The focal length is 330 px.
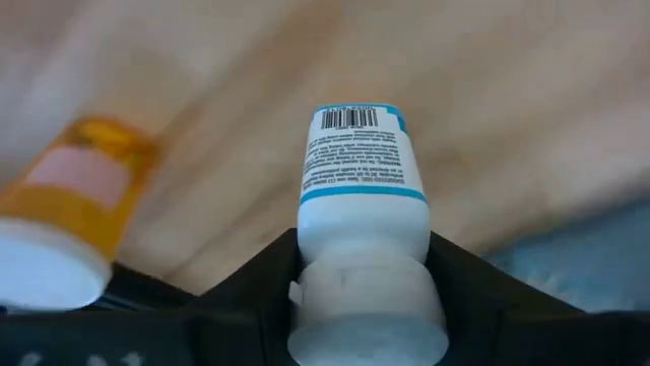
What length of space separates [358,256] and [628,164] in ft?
0.626

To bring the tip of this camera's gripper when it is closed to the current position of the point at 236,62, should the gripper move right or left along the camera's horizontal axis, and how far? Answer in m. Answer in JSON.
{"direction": "left", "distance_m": 0.045}

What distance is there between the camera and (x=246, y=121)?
144mm

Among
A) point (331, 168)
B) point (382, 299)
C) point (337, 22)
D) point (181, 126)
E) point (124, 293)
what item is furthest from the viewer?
point (124, 293)

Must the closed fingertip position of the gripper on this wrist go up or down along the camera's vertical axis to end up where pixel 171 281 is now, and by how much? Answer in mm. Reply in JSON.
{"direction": "down", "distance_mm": 50}

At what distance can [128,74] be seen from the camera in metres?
0.126

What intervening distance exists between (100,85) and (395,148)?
0.387 ft

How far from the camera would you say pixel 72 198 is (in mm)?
106

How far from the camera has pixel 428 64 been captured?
13.0 centimetres

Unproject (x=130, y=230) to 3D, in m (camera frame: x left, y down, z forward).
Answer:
(0.117, 0.026, 0.193)

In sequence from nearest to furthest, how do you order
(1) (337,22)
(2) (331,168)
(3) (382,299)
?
(3) (382,299) → (2) (331,168) → (1) (337,22)

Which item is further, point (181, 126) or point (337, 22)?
point (181, 126)

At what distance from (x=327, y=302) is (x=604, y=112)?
0.165 m

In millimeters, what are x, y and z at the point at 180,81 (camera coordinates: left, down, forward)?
(58, -41, 129)

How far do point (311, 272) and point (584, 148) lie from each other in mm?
170

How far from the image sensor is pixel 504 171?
6.92 inches

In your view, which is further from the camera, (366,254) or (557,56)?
(557,56)

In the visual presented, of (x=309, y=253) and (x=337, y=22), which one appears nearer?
(x=309, y=253)

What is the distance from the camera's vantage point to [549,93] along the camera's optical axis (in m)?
0.142

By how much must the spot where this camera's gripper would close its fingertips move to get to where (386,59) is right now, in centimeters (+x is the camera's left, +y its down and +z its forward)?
(-1.3, -6.8, 1.8)

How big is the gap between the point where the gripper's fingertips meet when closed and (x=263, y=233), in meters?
0.107

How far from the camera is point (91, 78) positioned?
0.414ft

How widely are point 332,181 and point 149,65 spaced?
9.1 cm

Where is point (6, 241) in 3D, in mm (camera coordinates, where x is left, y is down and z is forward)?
(94, 16, 95)

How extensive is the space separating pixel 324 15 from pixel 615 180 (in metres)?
0.189

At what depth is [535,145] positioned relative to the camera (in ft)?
0.538

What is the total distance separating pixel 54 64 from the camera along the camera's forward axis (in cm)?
12.1
